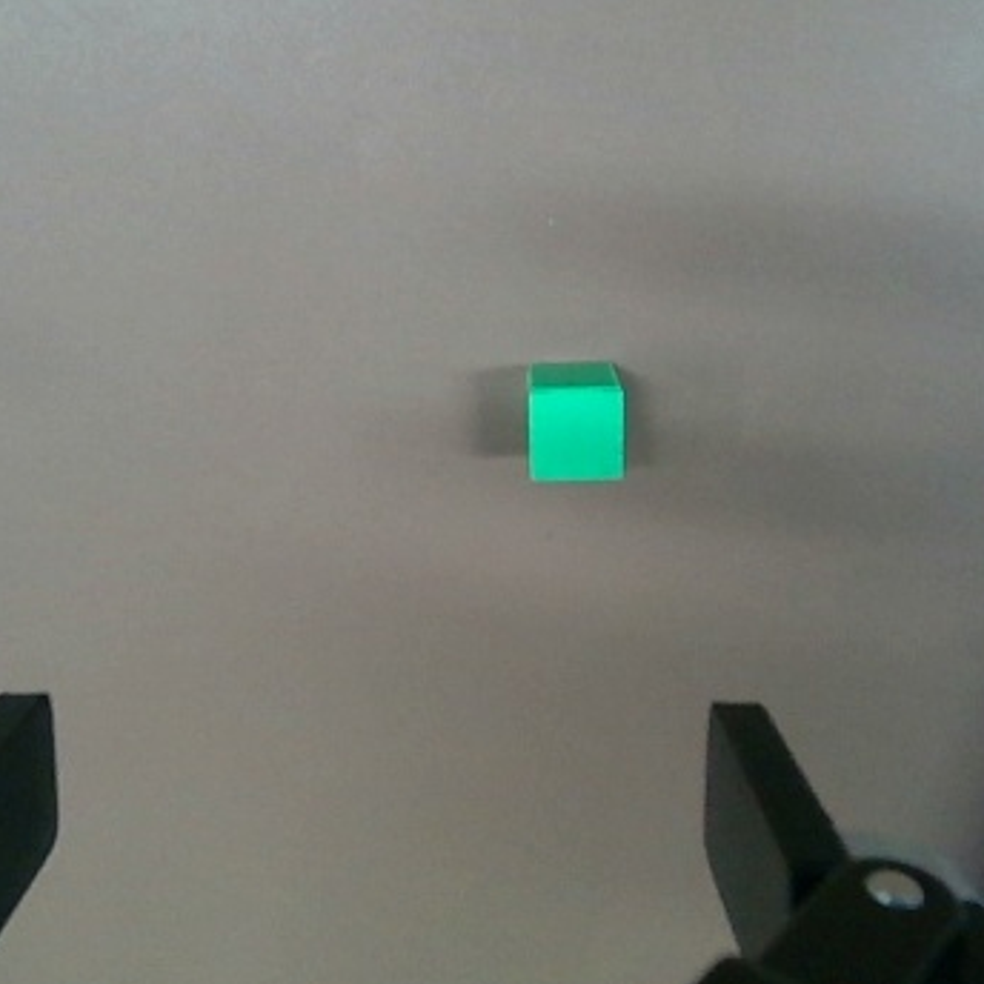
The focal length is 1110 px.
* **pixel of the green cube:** (579, 421)
